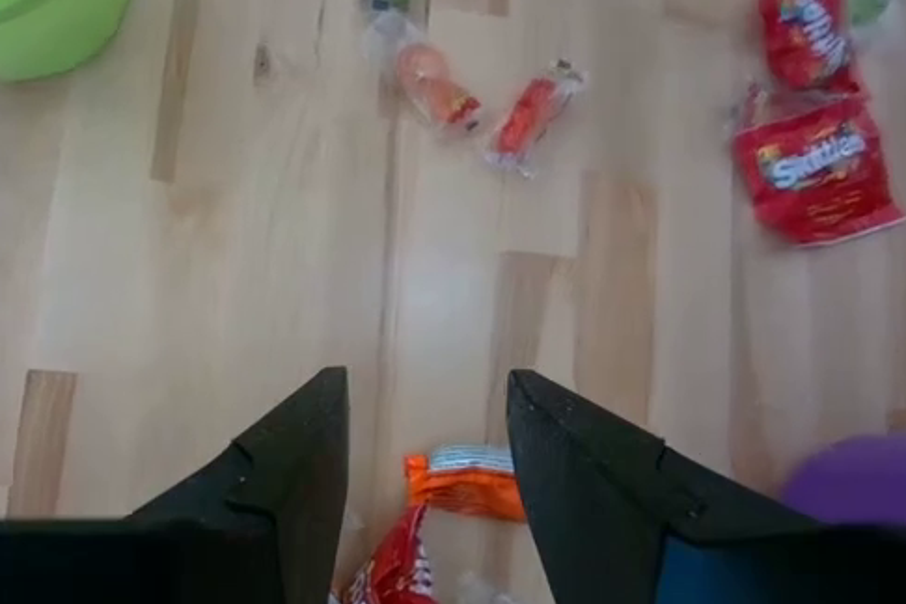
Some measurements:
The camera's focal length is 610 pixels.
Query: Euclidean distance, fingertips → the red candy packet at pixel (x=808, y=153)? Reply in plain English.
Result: About 31.9 cm from the red candy packet at pixel (x=808, y=153).
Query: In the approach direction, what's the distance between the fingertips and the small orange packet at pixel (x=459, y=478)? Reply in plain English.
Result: Approximately 13.3 cm.
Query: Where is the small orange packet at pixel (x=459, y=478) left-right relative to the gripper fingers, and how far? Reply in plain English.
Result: 2.7 cm right.
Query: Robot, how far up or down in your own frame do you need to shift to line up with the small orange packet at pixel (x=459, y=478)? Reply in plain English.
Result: That's 12.0 cm down, gripper frame.
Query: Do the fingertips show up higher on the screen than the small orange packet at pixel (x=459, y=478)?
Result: Yes.
